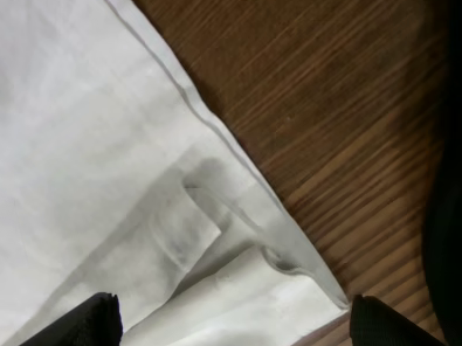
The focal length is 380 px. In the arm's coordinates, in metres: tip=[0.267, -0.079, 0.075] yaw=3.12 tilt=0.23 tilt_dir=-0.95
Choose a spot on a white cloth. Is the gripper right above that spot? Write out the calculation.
White cloth: pixel (66, 186)
Spot straight below the gripper: (261, 204)
Gap right in the picture ≈ -0.099 m
Gap up in the picture ≈ 0.004 m
Picture right, in the arm's axes = (cos(yaw), sin(yaw)) = (cos(3.12), sin(3.12)) = (-1.000, 0.022)
Picture up, in the arm's axes = (-sin(yaw), cos(yaw)) = (-0.022, -1.000)
Move = gap right × picture right + gap up × picture up = -0.099 × (-1.000, 0.022) + 0.004 × (-0.022, -1.000) = (0.099, -0.006) m
Target = tip + move = (0.267, -0.079) + (0.099, -0.006) = (0.366, -0.085) m
Length of the move = √(0.099² + (-0.006)²) = 0.099 m
Lined up (within 0.02 m)? 0.099 ≥ 0.02, so no
